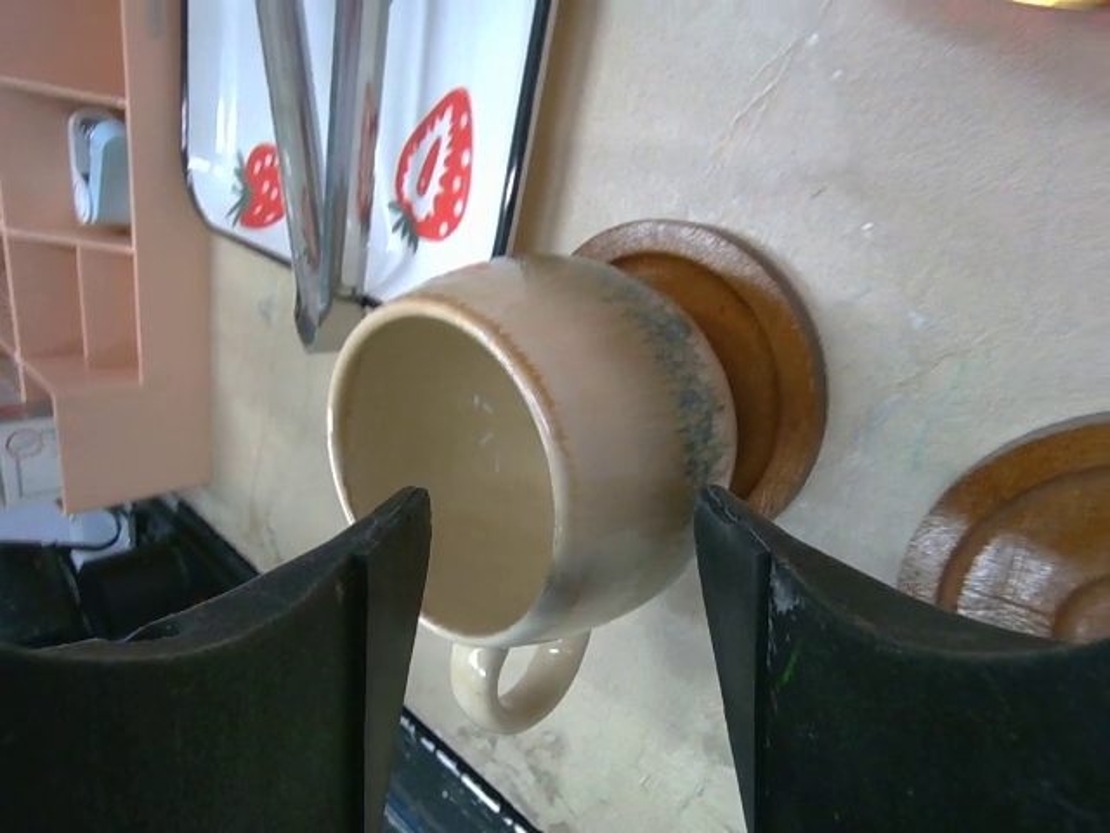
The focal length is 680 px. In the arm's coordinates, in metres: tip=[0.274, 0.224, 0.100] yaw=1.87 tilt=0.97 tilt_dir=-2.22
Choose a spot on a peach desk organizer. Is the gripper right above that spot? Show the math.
Peach desk organizer: pixel (101, 304)
Where the gripper would land: (725, 447)
Gap right in the picture ≈ -0.396 m
Gap up in the picture ≈ 0.050 m
Picture right, in the arm's axes = (cos(yaw), sin(yaw)) = (cos(1.87), sin(1.87)) = (-0.295, 0.956)
Picture up, in the arm's axes = (-sin(yaw), cos(yaw)) = (-0.956, -0.295)
Move = gap right × picture right + gap up × picture up = -0.396 × (-0.295, 0.956) + 0.050 × (-0.956, -0.295) = (0.069, -0.393) m
Goal = tip + move = (0.274, 0.224) + (0.069, -0.393) = (0.343, -0.169) m
Length of the move = √(0.069² + (-0.393)²) = 0.399 m
Lined up (within 0.02 m)? 0.399 ≥ 0.02, so no
